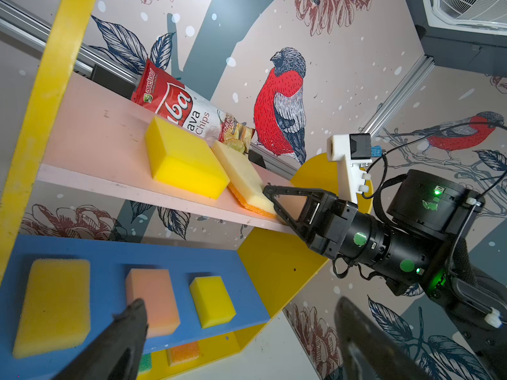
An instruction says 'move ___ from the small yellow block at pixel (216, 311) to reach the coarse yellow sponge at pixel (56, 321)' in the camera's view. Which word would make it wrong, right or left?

right

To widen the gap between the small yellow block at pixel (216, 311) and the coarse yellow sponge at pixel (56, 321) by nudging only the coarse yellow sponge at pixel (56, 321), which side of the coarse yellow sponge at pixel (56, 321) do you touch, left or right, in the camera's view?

right

